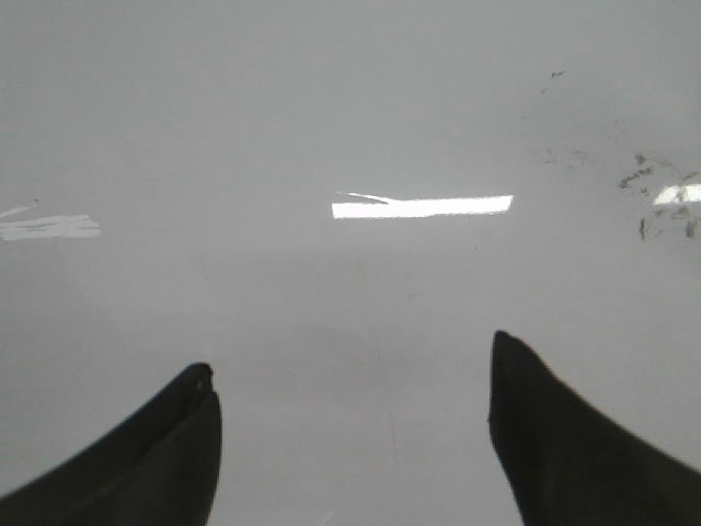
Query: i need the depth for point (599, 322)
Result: 0.370 metres
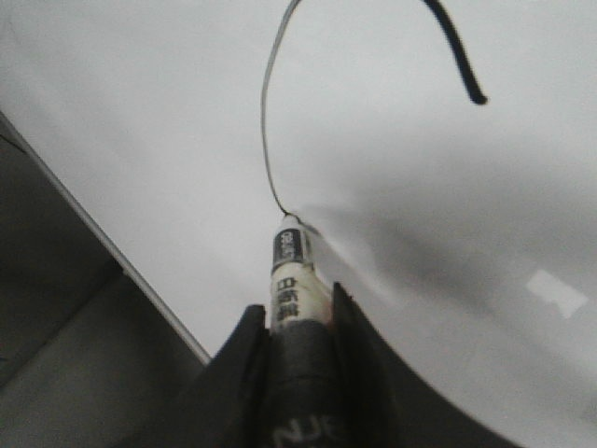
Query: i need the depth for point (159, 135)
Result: 0.272 metres
